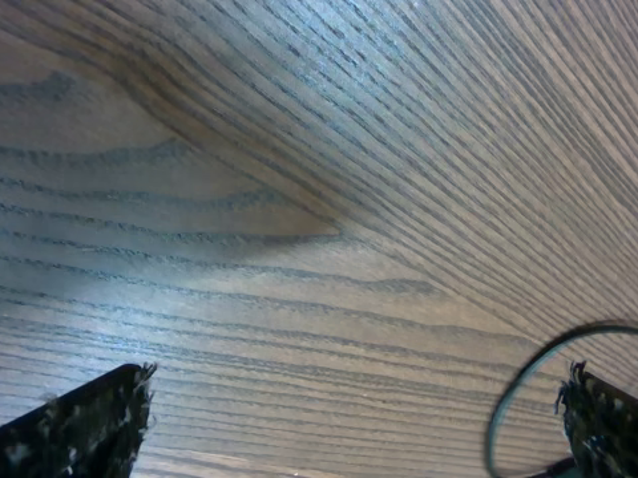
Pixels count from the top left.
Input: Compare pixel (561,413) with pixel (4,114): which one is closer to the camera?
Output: pixel (4,114)
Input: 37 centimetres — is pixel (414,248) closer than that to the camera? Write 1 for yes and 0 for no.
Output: 1
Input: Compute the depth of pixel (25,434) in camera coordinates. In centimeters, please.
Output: approximately 6.8 centimetres
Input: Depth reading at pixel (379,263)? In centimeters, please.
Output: approximately 17.3 centimetres
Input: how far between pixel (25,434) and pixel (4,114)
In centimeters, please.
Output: approximately 8.7 centimetres
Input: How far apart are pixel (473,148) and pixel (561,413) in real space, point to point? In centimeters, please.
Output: approximately 21.9 centimetres
